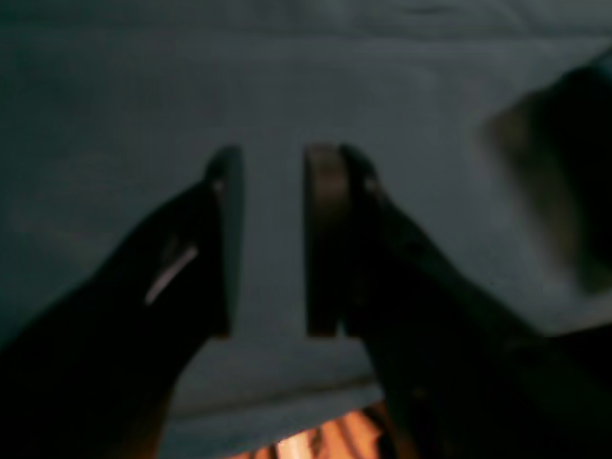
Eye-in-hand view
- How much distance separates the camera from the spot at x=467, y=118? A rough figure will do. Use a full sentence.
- The z-distance from the camera to the spot at x=467, y=118 is 232 millimetres.
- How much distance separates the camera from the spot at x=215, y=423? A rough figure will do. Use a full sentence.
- The z-distance from the camera to the spot at x=215, y=423 is 193 millimetres.
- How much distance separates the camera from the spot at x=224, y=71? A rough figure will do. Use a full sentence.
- The z-distance from the camera to the spot at x=224, y=71 is 195 millimetres.
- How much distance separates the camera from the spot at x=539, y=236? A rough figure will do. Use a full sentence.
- The z-distance from the camera to the spot at x=539, y=236 is 245 millimetres.
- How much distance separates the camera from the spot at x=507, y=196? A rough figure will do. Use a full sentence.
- The z-distance from the camera to the spot at x=507, y=196 is 239 millimetres.
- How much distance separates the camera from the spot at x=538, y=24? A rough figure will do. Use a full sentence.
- The z-distance from the camera to the spot at x=538, y=24 is 248 millimetres.
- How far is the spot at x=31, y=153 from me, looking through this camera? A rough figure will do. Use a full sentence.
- The range from the camera to the spot at x=31, y=153 is 171 millimetres.
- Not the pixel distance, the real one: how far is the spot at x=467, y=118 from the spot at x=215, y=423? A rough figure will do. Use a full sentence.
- distance from the spot at x=467, y=118 to the spot at x=215, y=423 is roughly 190 millimetres
